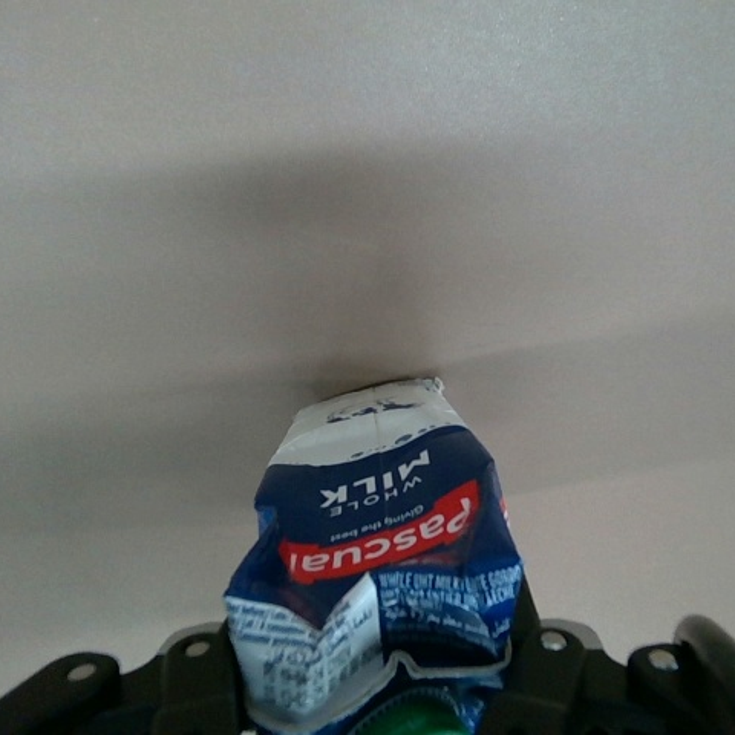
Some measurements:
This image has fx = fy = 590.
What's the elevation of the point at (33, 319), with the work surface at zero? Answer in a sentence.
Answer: It's 0.0 cm up.
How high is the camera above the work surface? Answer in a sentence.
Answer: It's 27.6 cm up.
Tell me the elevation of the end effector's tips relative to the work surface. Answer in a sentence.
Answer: The drop is 14.6 cm.
